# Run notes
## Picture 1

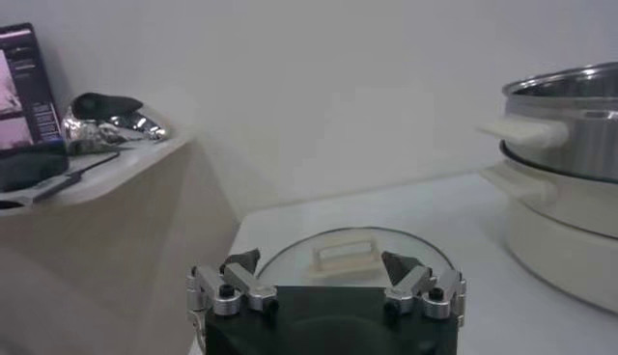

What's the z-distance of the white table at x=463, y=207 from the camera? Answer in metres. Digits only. 0.57
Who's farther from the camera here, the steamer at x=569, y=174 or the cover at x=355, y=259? cover
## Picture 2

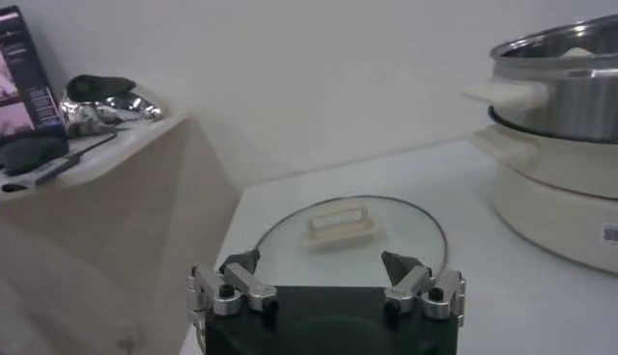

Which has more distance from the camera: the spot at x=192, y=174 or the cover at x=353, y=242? spot at x=192, y=174
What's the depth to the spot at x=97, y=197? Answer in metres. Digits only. 0.77
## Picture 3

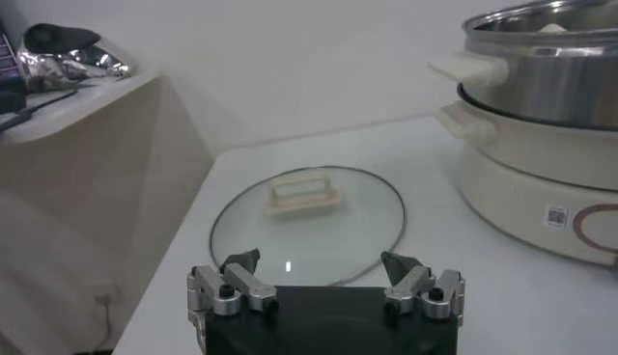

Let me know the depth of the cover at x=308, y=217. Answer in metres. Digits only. 0.46
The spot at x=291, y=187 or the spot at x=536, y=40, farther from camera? spot at x=291, y=187
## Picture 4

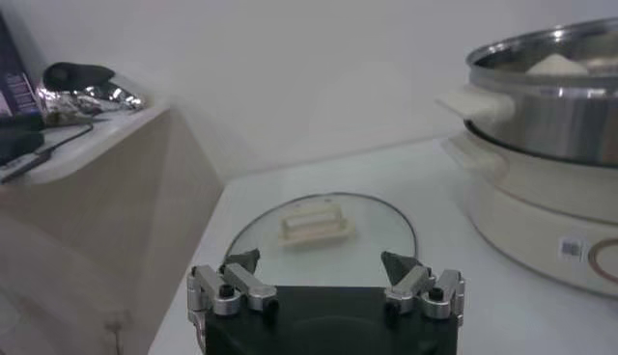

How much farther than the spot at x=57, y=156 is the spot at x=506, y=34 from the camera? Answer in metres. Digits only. 0.20
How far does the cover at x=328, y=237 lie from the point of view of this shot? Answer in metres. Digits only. 0.44
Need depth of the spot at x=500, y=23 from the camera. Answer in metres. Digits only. 0.60
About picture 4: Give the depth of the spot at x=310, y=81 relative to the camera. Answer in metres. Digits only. 0.66
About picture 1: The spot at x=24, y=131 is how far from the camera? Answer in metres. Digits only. 0.64
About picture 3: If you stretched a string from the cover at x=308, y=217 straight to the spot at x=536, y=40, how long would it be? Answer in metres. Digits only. 0.33
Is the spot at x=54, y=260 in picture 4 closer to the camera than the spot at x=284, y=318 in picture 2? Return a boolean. false
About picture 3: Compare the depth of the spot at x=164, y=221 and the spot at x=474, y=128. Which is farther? spot at x=164, y=221
